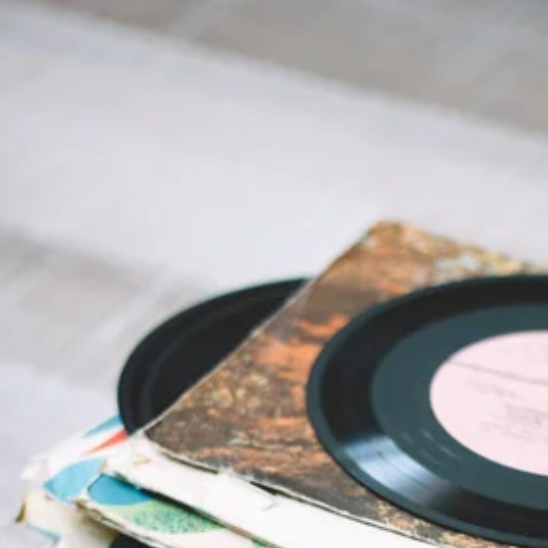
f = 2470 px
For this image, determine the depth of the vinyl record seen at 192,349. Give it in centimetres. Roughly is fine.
94cm
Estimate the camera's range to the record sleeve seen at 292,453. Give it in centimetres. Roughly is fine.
86cm
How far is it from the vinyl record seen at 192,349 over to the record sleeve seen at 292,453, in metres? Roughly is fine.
0.11m
